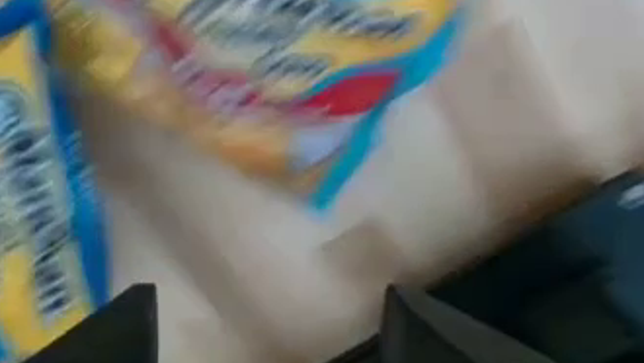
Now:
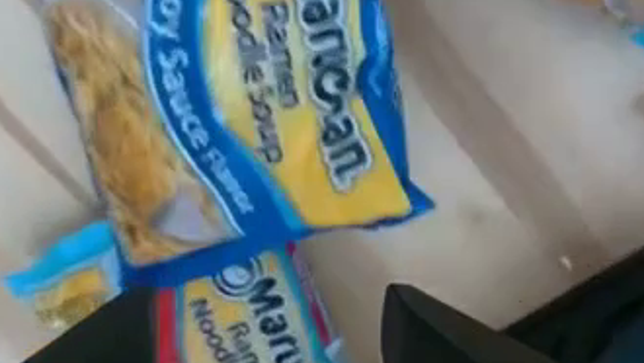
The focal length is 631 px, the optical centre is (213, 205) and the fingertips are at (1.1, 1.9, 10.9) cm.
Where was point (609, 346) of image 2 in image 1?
out of view
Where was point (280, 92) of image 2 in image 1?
out of view
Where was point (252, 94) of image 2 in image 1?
out of view
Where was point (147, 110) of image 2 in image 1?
out of view
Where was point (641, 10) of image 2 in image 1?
[303, 191]
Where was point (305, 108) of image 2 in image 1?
[17, 255]
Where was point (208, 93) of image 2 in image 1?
out of view
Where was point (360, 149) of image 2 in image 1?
[65, 291]
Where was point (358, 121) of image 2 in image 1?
[65, 268]
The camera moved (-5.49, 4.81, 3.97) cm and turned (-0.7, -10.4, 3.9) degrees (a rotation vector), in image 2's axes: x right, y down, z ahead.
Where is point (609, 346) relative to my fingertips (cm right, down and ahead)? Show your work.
Match in image 1: out of view, so can't triangulate
Estimated depth ≈ 24.3 cm
Right of the camera ≈ 15.5 cm
Down from the camera ≈ 5.5 cm
Offset = (right, down, depth) - fingertips = (15.5, 5.5, 24.3) - (1.1, 1.9, 10.9) = (14.4, 3.6, 13.4) cm
Would closing now pinch that exact spot? no
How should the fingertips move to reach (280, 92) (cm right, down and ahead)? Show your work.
Match in image 1: out of view, so can't triangulate
Estimated depth ≈ 19.1 cm
Right of the camera = (x - centre x) × depth / focal length = (280 - 213) × 19.1 / 631 = 2.0 cm
Down from the camera = (y - centre y) × depth / focal length = (92 - 205) × 19.1 / 631 = -3.4 cm
Offset = (right, down, depth) - fingertips = (2.0, -3.4, 19.1) - (1.1, 1.9, 10.9) = (0.9, -5.3, 8.2) cm
Would closing now pinch that exact spot? no
